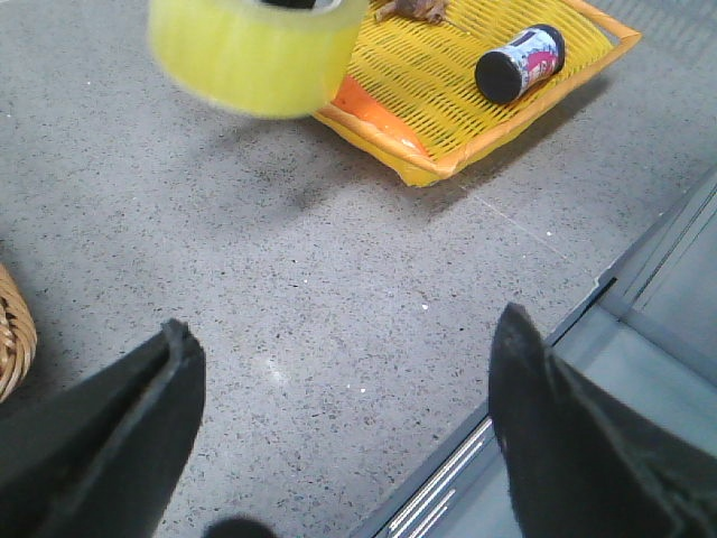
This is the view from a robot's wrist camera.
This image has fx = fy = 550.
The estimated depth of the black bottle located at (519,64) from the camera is 46 centimeters.
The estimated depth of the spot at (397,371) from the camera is 33 centimeters.
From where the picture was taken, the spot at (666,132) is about 49 centimeters away.
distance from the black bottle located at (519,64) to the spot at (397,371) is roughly 29 centimeters
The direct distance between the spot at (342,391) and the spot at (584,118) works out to 35 centimeters.
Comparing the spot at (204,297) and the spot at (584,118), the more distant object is the spot at (584,118).
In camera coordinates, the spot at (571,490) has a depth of 8 centimeters.
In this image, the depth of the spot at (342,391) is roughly 32 centimeters.
